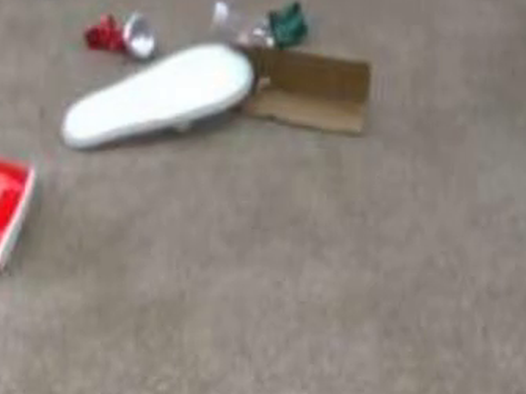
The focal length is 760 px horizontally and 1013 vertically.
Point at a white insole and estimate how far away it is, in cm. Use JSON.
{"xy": [200, 82], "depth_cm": 99.3}
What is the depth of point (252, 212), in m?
0.877
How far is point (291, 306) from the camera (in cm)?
76.0
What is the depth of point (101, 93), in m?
1.023
